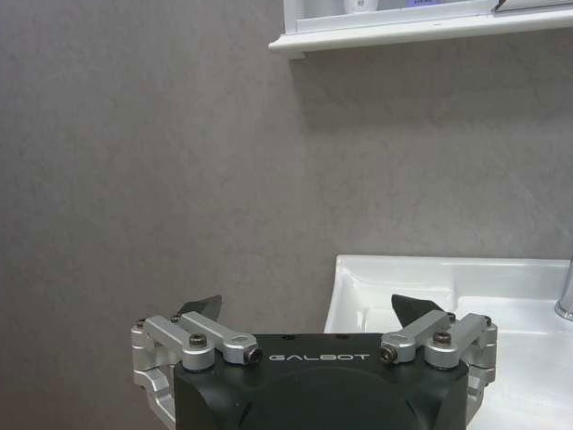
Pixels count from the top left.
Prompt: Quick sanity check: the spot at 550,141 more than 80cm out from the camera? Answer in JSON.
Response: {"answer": false}

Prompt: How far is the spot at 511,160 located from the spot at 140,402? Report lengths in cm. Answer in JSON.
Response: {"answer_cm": 106.7}

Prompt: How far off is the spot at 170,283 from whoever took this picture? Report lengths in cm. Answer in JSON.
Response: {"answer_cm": 84.2}

